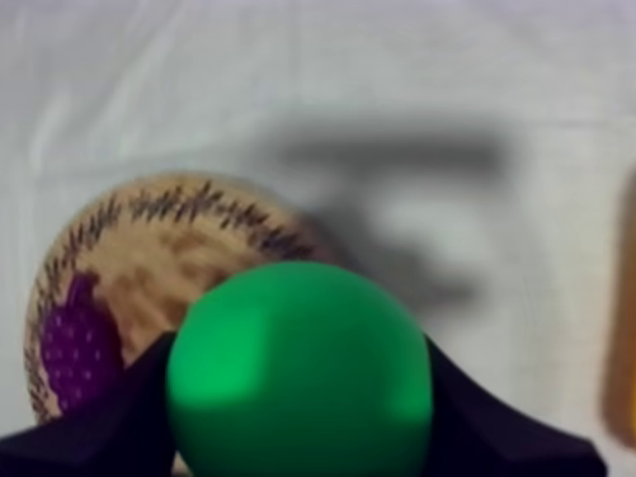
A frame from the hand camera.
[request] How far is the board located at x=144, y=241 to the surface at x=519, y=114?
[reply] roughly 278 millimetres
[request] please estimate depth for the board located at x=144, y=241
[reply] roughly 346 millimetres
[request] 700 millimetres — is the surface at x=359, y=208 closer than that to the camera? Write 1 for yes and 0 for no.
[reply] 1
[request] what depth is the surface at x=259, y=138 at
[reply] roughly 335 millimetres
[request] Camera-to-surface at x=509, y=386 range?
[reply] roughly 300 millimetres
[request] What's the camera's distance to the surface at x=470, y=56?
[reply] roughly 308 millimetres
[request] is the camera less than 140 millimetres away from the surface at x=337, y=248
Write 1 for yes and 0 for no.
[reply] 0
